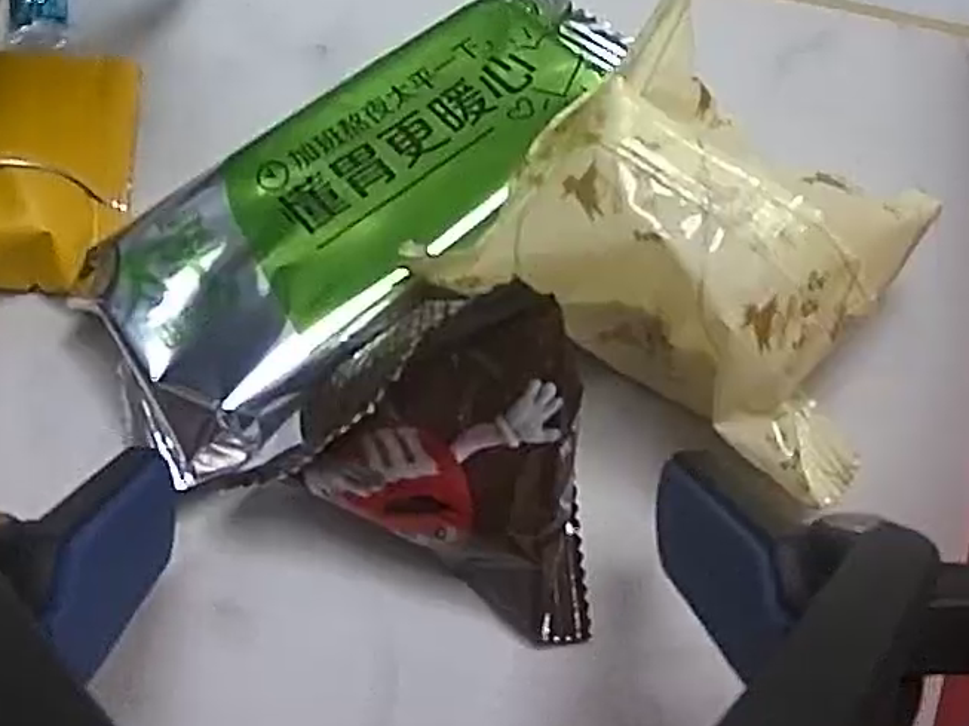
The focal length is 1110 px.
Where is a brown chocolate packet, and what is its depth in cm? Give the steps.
Position in the image: (445, 431)
Endpoints: (300, 474), (573, 464)
Size in pixels = √((573 − 300)² + (474 − 464)²) = 273 px
Real size ≈ 4.3 cm
Distance = focal length × real size ÷ size in pixels = 1110 × 4.3 ÷ 273 = 17.5 cm
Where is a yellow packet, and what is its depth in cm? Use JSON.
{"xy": [17, 149], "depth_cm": 20.5}
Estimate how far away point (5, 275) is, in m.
0.20
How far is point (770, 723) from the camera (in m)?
0.06
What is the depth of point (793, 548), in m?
0.10
